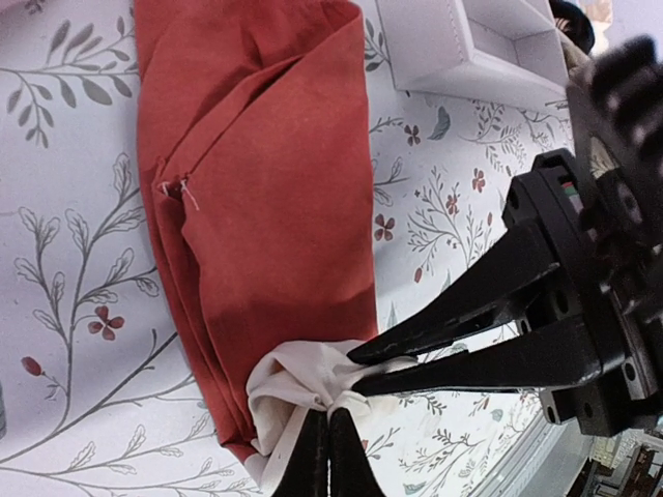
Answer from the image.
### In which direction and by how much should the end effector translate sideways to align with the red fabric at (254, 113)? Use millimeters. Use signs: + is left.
+25

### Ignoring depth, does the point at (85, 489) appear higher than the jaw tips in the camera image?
no

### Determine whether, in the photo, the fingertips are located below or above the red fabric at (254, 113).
below

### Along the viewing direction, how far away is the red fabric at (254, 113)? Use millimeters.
110

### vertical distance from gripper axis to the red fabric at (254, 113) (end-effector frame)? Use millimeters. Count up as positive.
+79

